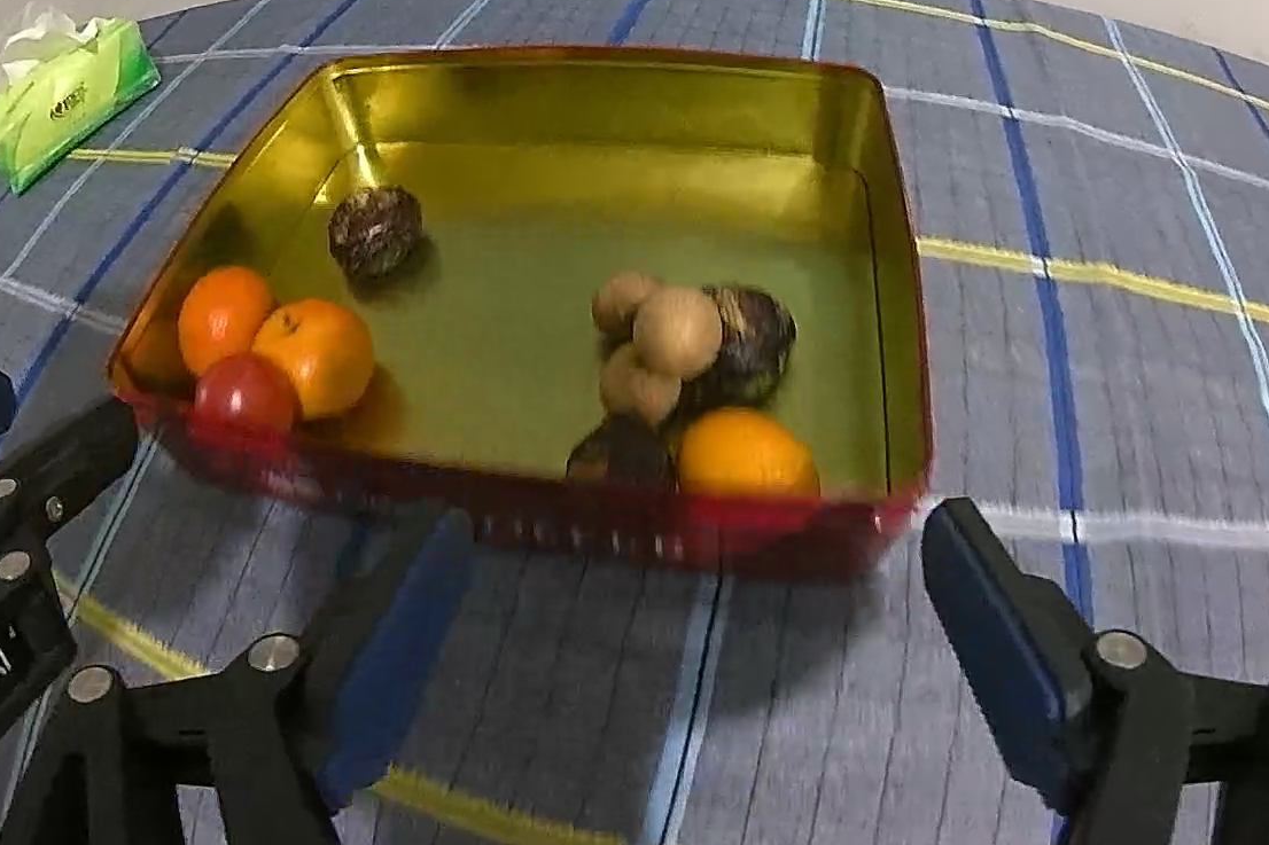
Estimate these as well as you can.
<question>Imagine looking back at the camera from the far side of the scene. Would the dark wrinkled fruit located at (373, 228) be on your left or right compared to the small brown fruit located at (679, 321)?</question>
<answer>right</answer>
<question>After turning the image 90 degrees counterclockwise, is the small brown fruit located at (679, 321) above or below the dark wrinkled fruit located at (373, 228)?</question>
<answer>above</answer>
